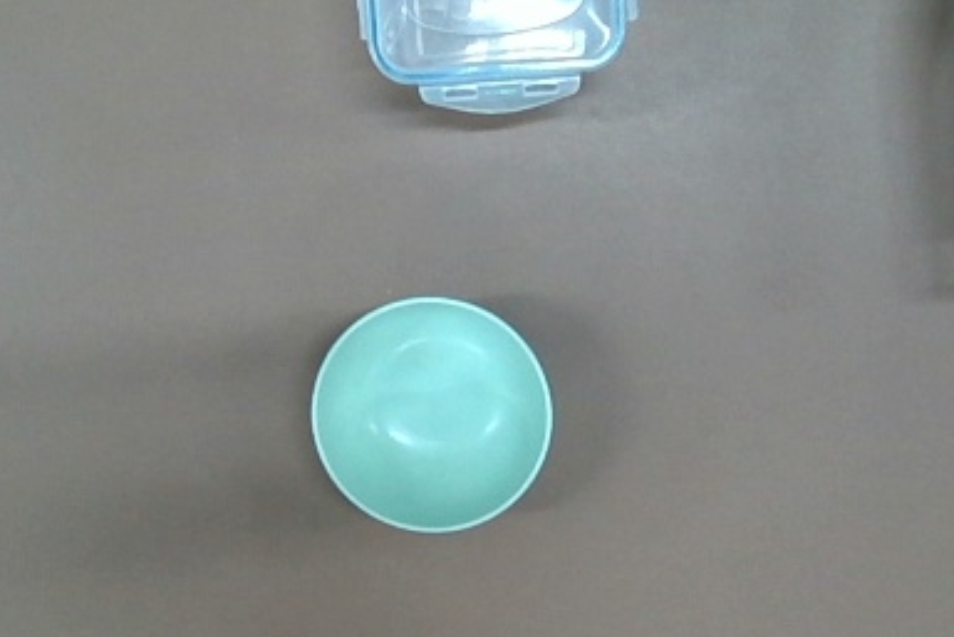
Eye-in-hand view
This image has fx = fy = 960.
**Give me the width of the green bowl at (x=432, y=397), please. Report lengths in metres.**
I'd estimate 0.137 m.

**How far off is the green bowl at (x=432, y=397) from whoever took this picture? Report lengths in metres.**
Looks like 0.574 m.

